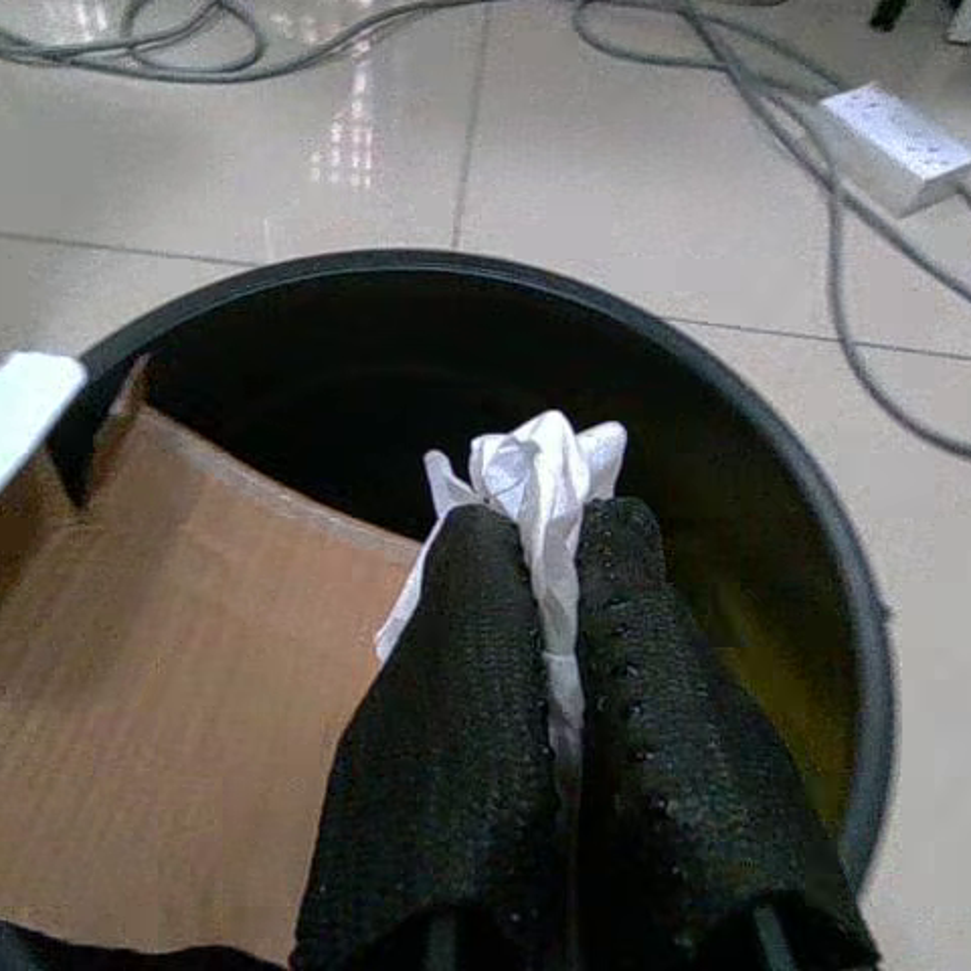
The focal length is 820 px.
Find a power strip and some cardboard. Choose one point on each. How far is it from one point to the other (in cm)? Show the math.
Power strip: at (893, 150), depth ≈ 77.0 cm
Cardboard: at (87, 737), depth ≈ 20.6 cm
Gap in the image plane ≈ 61.5 cm
Depth gap = 77.0 - 20.6 = 56.4 cm
Total distance = √(gap in the image plane² + depth gap²) = √(61.5² + 56.4²) = 83.4 cm
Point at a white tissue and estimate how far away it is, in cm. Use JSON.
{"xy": [537, 474], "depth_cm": 8.9}
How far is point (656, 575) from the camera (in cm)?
7.6
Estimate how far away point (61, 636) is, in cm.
21.7
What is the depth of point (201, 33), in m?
0.837
